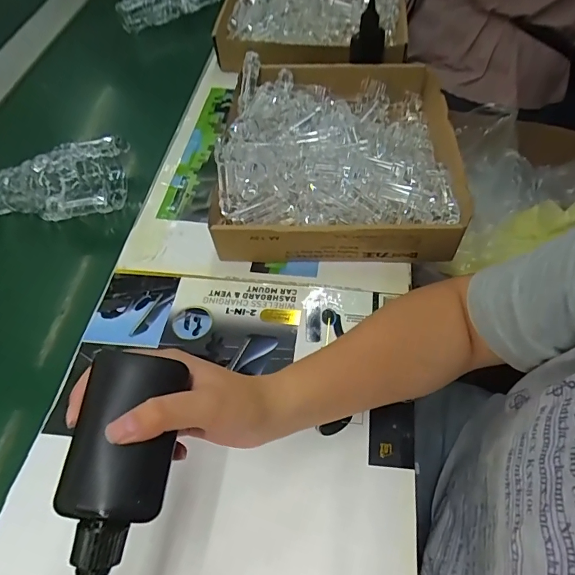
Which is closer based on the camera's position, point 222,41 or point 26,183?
point 26,183

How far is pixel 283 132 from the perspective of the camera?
555 millimetres

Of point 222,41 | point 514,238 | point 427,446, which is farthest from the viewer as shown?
point 222,41

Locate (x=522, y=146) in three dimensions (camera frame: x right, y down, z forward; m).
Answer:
(0.391, -0.234, 0.694)

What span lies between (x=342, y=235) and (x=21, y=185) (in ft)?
1.29

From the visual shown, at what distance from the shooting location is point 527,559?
25.3 centimetres

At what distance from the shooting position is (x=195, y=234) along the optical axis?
1.746 ft

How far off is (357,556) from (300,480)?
7.7 centimetres

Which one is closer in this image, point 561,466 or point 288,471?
point 561,466

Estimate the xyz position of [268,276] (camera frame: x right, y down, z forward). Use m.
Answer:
(-0.020, -0.012, 0.495)

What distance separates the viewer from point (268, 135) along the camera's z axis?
0.57m

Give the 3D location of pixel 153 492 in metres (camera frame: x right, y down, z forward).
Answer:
(-0.074, 0.115, 0.247)

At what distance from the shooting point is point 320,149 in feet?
1.68

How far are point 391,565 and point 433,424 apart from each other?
0.633 feet

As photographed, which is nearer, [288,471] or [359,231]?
[288,471]

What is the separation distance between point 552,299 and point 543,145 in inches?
20.96

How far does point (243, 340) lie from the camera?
449mm

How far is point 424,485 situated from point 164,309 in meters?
0.35

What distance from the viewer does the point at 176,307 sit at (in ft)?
1.57

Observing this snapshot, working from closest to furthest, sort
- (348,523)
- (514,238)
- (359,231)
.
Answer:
(348,523), (359,231), (514,238)

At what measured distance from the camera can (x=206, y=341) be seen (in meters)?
0.45

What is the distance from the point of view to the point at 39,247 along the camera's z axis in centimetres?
59.2

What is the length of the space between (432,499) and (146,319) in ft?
1.19
